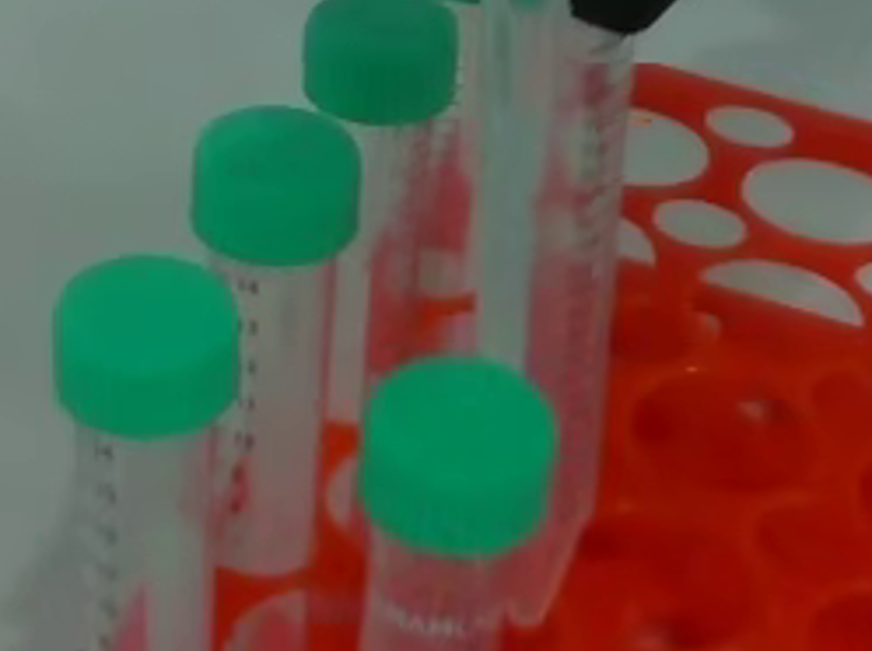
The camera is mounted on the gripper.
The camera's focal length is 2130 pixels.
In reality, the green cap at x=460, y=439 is 0.020 metres wide.
